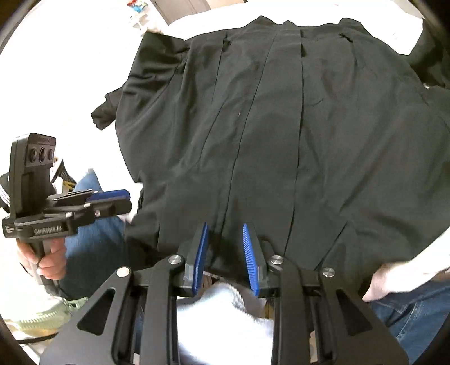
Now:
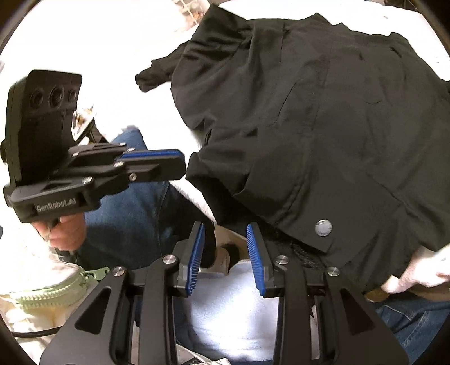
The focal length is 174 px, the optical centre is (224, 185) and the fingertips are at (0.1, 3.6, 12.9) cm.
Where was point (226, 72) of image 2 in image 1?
[162, 102]
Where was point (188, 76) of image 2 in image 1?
[128, 115]
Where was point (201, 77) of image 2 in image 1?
[139, 114]
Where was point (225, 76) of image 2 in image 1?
[162, 107]
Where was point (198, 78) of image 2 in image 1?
[137, 114]
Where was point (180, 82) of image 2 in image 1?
[121, 123]
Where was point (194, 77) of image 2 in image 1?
[133, 114]
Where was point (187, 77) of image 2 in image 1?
[127, 116]
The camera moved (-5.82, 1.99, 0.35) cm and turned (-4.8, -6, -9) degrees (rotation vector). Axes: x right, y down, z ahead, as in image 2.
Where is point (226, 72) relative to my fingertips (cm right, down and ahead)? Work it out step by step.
Match in image 1: (162, 102)
Lens distortion: too large to triangulate
Estimated depth: about 23.9 cm
Right of the camera: about 0.4 cm
Down from the camera: about -18.4 cm
From the fingertips = (right, down, depth) - fingertips = (0.4, -18.4, 23.9) - (0.1, 3.6, 12.9) = (0.3, -22.0, 11.0) cm
Would the fingertips close on that exact spot? no
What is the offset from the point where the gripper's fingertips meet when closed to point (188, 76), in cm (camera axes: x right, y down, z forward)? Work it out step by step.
Match in image 1: (128, 115)
Lens distortion: too large to triangulate
Estimated depth: about 25.8 cm
Right of the camera: about -6.2 cm
Down from the camera: about -19.1 cm
From the fingertips = (right, down, depth) - fingertips = (-6.2, -19.1, 25.8) - (0.1, 3.6, 12.9) = (-6.3, -22.7, 12.9) cm
Would the fingertips close on that exact spot? no
